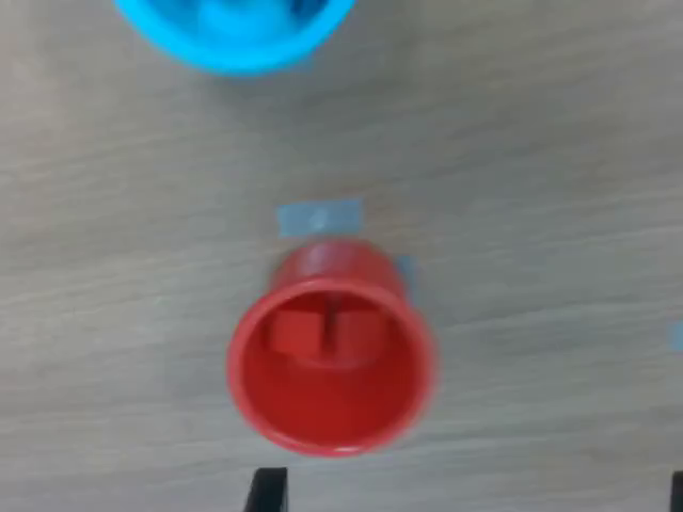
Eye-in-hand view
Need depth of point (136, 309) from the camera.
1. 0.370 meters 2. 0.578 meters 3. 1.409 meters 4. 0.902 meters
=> 1. 0.370 meters
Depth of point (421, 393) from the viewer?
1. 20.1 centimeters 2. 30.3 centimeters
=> 2. 30.3 centimeters
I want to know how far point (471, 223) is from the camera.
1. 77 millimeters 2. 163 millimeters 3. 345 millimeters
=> 3. 345 millimeters
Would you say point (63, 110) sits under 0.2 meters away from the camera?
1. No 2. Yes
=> 1. No
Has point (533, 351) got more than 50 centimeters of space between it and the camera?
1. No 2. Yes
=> 1. No
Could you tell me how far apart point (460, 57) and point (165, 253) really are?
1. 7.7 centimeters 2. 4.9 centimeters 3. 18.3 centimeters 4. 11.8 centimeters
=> 3. 18.3 centimeters
